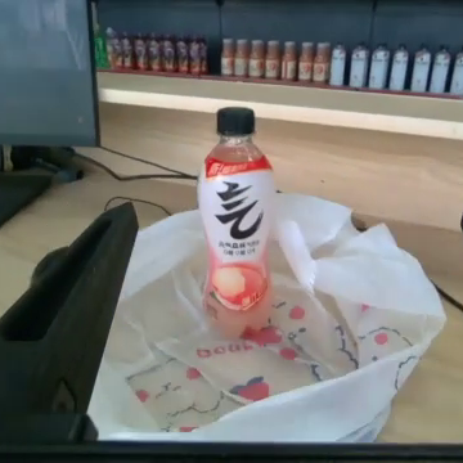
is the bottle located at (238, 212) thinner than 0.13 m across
yes
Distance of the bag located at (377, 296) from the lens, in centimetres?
35.6 cm
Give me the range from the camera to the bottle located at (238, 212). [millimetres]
335 mm
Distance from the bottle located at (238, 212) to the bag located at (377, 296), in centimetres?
13.7 cm
